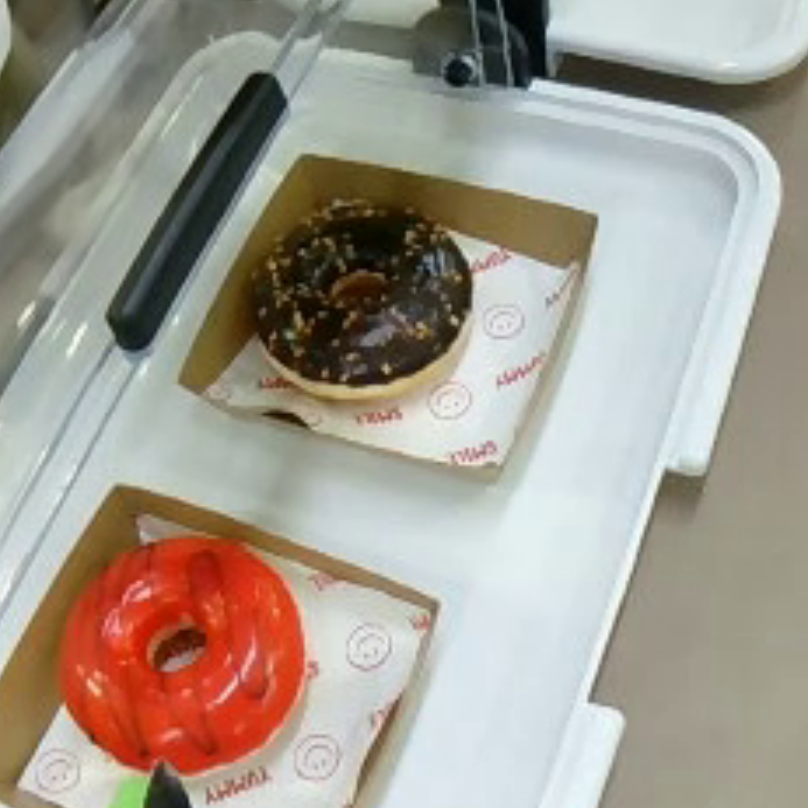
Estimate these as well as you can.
Toward the red donut at column 201, row 715, the chocolate donut at column 365, row 288 must move in the image in this vertical direction: down.
To reach the horizontal middle of the picture, the red donut at column 201, row 715 must slide right.
To place the chocolate donut at column 365, row 288 at the red donut at column 201, row 715, the robot would have to move it horizontally to the left in the image.
